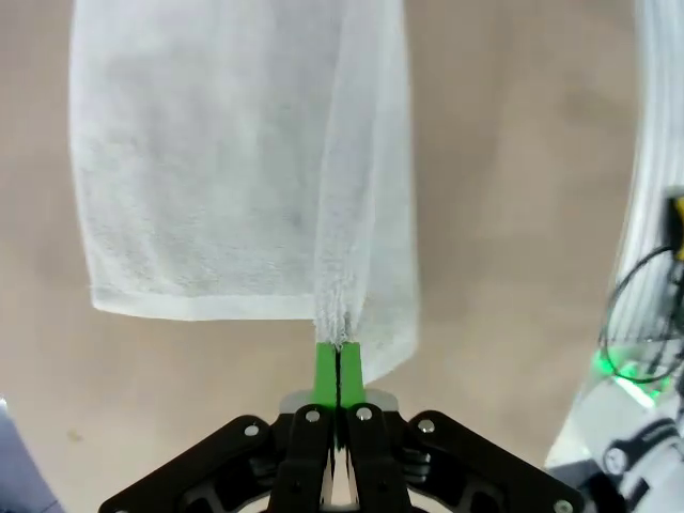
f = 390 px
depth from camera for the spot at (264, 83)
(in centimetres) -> About 21 centimetres
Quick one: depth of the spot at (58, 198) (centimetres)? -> About 23 centimetres
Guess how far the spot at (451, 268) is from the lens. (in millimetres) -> About 256 millimetres
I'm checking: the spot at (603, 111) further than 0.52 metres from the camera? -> No
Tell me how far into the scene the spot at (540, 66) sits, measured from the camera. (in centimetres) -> About 21 centimetres
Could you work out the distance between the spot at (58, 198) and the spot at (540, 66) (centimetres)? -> About 35 centimetres
